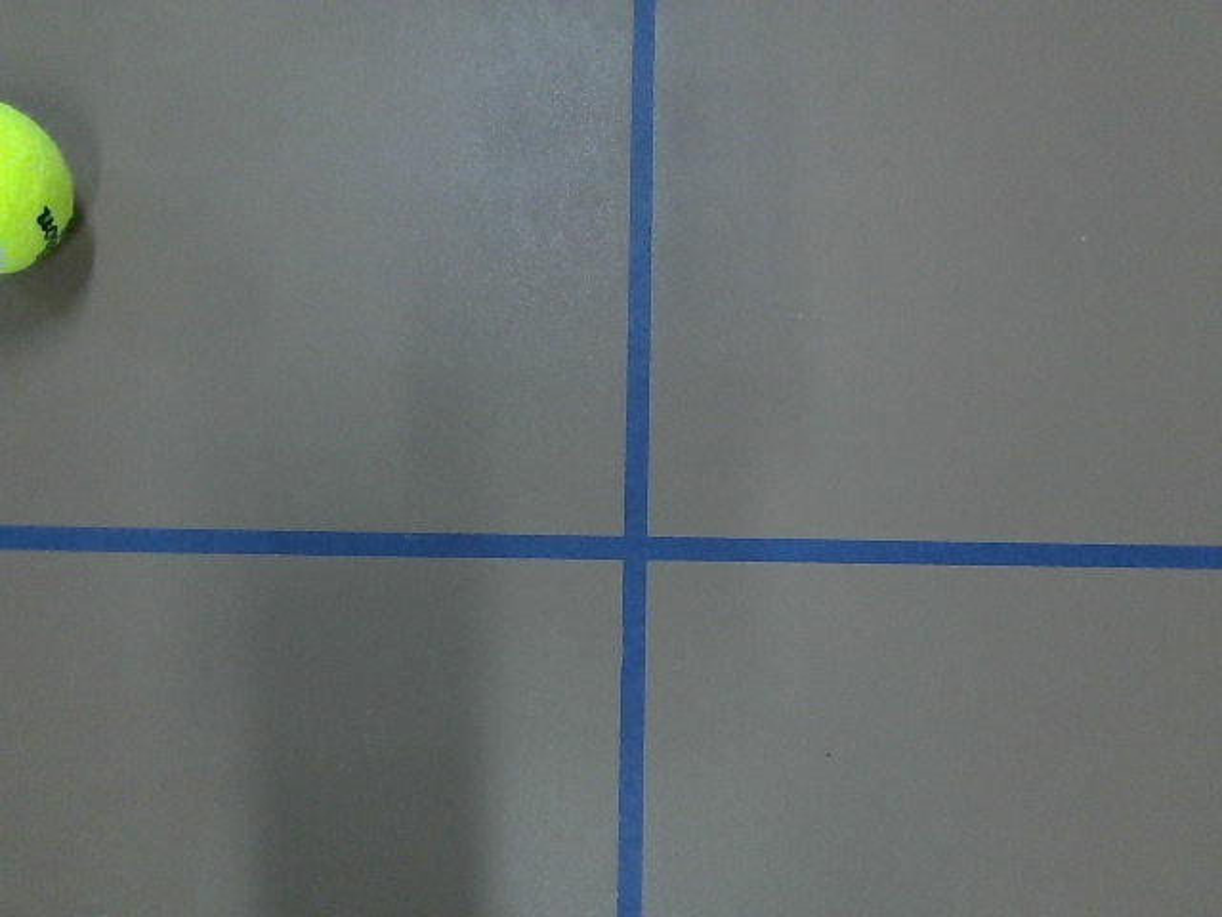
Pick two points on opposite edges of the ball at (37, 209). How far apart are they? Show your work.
Physical span ≈ 5.1 cm
Edge pixels: (37, 125), (37, 260)
Apparent span = 260 − 125 = 135 px
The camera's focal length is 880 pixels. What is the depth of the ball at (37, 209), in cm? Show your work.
Distance = focal length × physical span ÷ apparent span = 880 × 5.1 ÷ 135 = 33.2 cm
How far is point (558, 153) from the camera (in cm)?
39.4
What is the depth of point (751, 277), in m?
0.391
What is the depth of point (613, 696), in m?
0.368
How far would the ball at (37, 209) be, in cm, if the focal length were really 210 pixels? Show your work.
Distance = focal length × physical span ÷ apparent span = 210 × 5.1 ÷ 135 = 7.9 cm
